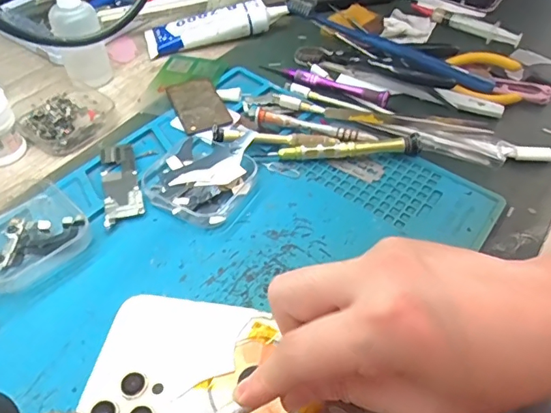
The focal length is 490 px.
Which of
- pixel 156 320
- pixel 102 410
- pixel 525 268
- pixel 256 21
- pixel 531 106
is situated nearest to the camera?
pixel 525 268

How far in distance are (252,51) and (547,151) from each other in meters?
0.263

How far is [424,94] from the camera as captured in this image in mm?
406

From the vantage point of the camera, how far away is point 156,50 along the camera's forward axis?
44.3 cm

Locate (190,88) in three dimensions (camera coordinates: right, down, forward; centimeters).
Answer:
(-6.9, -9.6, 40.0)

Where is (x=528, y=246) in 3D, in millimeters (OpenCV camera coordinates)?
(164, 26, 312)

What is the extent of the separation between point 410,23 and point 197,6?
0.695 ft

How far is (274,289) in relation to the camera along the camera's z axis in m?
0.215

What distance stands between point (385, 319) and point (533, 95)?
32.5 cm

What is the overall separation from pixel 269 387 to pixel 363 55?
1.031 ft

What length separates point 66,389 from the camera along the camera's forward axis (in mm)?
248

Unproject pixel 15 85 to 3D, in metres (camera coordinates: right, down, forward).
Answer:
(-0.215, -0.101, 0.414)

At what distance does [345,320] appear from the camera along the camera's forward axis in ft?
0.600

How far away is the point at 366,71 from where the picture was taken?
420mm

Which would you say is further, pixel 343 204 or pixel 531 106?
pixel 531 106

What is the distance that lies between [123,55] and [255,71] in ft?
0.396

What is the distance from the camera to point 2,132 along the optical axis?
339 mm

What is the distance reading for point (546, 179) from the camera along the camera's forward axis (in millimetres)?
353

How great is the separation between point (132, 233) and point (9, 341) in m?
0.088

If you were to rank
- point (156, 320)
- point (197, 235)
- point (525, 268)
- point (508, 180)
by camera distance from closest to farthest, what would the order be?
point (525, 268) < point (156, 320) < point (197, 235) < point (508, 180)

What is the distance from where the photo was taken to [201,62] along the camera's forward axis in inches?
16.84

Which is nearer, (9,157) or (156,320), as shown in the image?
(156,320)
